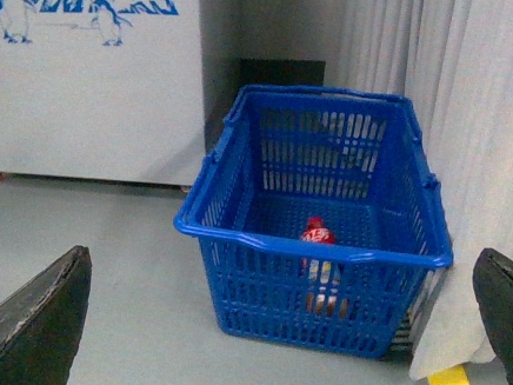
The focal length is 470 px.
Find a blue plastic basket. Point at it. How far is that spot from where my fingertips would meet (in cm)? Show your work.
Where the fingertips would meet: at (277, 265), depth ≈ 10.0 cm
Blue plastic basket: at (301, 153), depth ≈ 90.5 cm
Ahead = object depth - fingertip depth = 90.5 - 10.0 = 80.5 cm
Right of the fingertips ≈ 11.0 cm
Down from the fingertips ≈ -3.5 cm
Distance = √(ahead² + right² + down²) = √(80.5² + 11.0² + (-3.5)²) = 81.3 cm
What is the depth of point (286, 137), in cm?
89.4
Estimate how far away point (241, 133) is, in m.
0.816
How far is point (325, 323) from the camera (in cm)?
65.0
